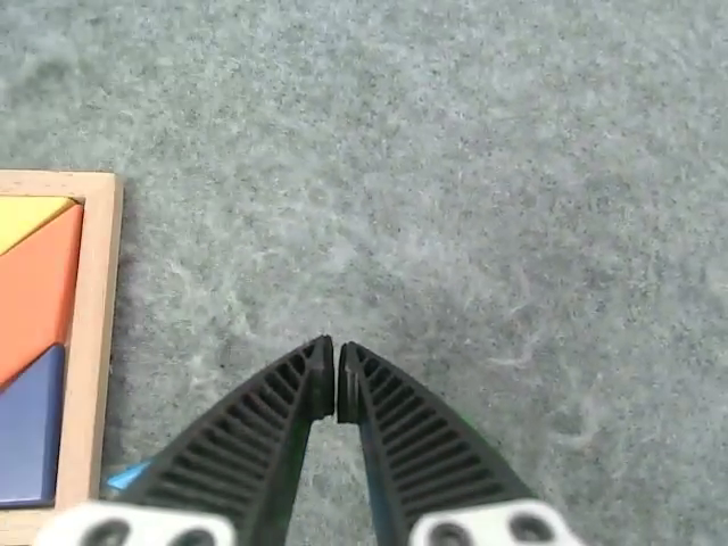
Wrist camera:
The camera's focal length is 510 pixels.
(1) How far does the spot at (213, 232) lie from the point of view of this shot (mm)?
Solution: 193
(2) What's the depth to the spot at (403, 261) (mm)?
Solution: 200
(3) Determine whether the spot at (195, 116) is located at a distance greater than 400 millimetres from the camera. Return a boolean.
Solution: false
(4) The spot at (30, 288): more than 300 millimetres from the lens or not? Return a boolean.
Solution: false
(5) Is the spot at (300, 411) more remote from the camera than the spot at (317, 315)? Return a boolean.
Solution: false
(6) If I'm looking through this camera, how far away is the spot at (629, 341) (mm)?
Solution: 204
(7) What is the direct line distance between the spot at (317, 315) and the spot at (30, 288) (mm)?
Solution: 97
